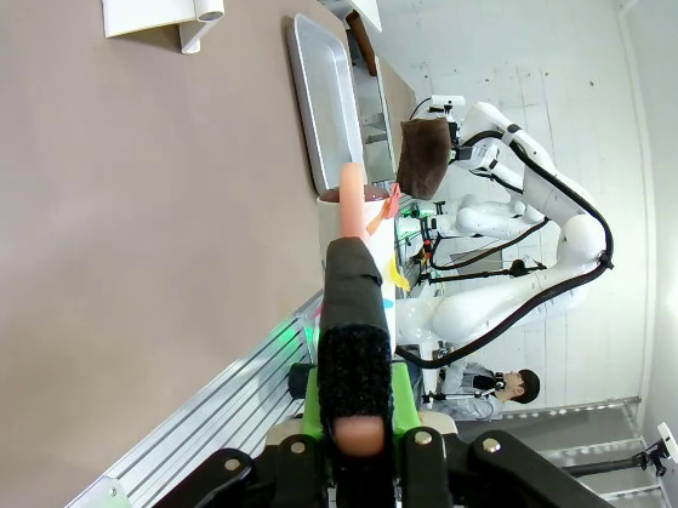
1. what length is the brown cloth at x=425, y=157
15.4 cm
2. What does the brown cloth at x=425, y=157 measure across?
9.4 cm
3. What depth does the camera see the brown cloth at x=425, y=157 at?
80.6 cm
